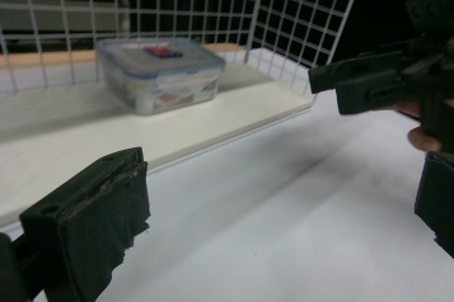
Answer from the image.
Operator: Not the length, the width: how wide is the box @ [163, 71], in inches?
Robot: 4.8 in
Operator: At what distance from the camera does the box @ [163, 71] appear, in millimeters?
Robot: 271 mm
